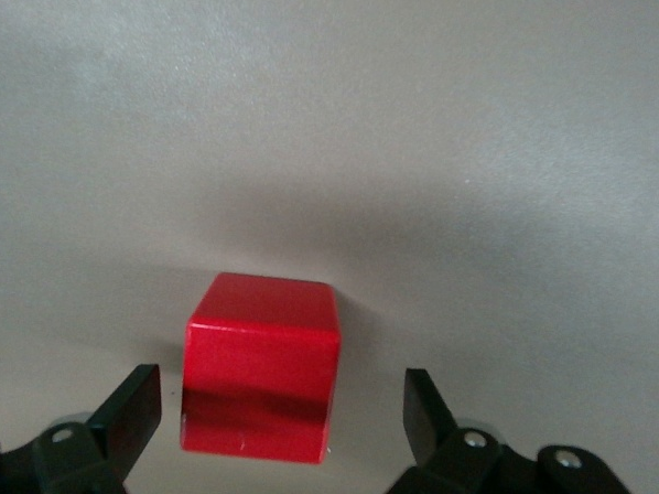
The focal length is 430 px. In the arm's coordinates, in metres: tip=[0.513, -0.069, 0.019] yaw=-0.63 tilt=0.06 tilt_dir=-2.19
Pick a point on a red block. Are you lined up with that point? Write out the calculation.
Red block: at (263, 367)
Going straight down, the gripper lands at: (282, 395)
Offset right in the picture ≈ -0.002 m
Offset up in the picture ≈ 0.027 m
Picture right, in the arm's axes = (cos(yaw), sin(yaw)) = (cos(-0.63), sin(-0.63)) = (0.808, -0.589)
Picture up, in the arm's axes = (-sin(yaw), cos(yaw)) = (0.589, 0.808)
Move = offset right × picture right + offset up × picture up = -0.002 × (0.808, -0.589) + 0.027 × (0.589, 0.808) = (0.014, 0.023) m
New position = tip + move = (0.513, -0.069) + (0.014, 0.023) = (0.527, -0.046) m
Length of the move = √(0.014² + 0.023²) = 0.027 m
Lined up (within 0.02 m)? 0.027 ≥ 0.02, so no
